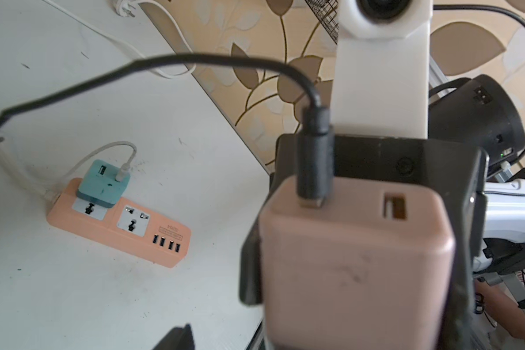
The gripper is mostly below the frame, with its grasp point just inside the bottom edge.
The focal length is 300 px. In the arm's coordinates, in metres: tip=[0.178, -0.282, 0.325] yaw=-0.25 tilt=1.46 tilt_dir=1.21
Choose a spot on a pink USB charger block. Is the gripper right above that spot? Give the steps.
Pink USB charger block: at (354, 277)
Going straight down, the gripper lands at: (298, 342)
Error right in the image ≈ -0.020 m, ignoring height (the point only appears right of the landing spot because of the viewpoint)
Error up in the image ≈ -0.007 m, ignoring height (the point only appears above the landing spot because of the viewpoint)
Image right, in the arm's axes = (cos(yaw), sin(yaw)) = (cos(-0.25), sin(-0.25)) = (0.969, -0.247)
Image up, in the arm's axes = (-sin(yaw), cos(yaw)) = (0.247, 0.969)
Move = error right × image right + error up × image up = -0.020 × (0.969, -0.247) + (-0.007) × (0.247, 0.969) = (-0.021, -0.002) m
Goal = tip + move = (0.178, -0.282) + (-0.021, -0.002) = (0.157, -0.284) m
Distance to move = √((-0.021)² + (-0.002)²) = 0.021 m
Lined up (within 0.02 m)? 0.021 ≥ 0.02, so no
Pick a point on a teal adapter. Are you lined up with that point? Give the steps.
Teal adapter: at (104, 185)
Going straight down, the gripper lands at: (298, 342)
Error right in the image ≈ -0.077 m
Error up in the image ≈ 0.215 m
Image right, in the arm's axes = (cos(yaw), sin(yaw)) = (cos(-0.25), sin(-0.25)) = (0.969, -0.247)
Image up, in the arm's axes = (-sin(yaw), cos(yaw)) = (0.247, 0.969)
Move = error right × image right + error up × image up = -0.077 × (0.969, -0.247) + 0.215 × (0.247, 0.969) = (-0.022, 0.227) m
Goal = tip + move = (0.178, -0.282) + (-0.022, 0.227) = (0.156, -0.055) m
Distance to move = √((-0.022)² + 0.227²) = 0.228 m
Lined up (within 0.02 m)? 0.228 ≥ 0.02, so no
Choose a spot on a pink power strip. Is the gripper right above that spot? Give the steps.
Pink power strip: at (119, 227)
Going straight down, the gripper lands at: (298, 342)
Error right in the image ≈ -0.039 m
Error up in the image ≈ 0.208 m
Image right, in the arm's axes = (cos(yaw), sin(yaw)) = (cos(-0.25), sin(-0.25)) = (0.969, -0.247)
Image up, in the arm's axes = (-sin(yaw), cos(yaw)) = (0.247, 0.969)
Move = error right × image right + error up × image up = -0.039 × (0.969, -0.247) + 0.208 × (0.247, 0.969) = (0.014, 0.211) m
Goal = tip + move = (0.178, -0.282) + (0.014, 0.211) = (0.192, -0.071) m
Distance to move = √(0.014² + 0.211²) = 0.211 m
Lined up (within 0.02 m)? 0.211 ≥ 0.02, so no
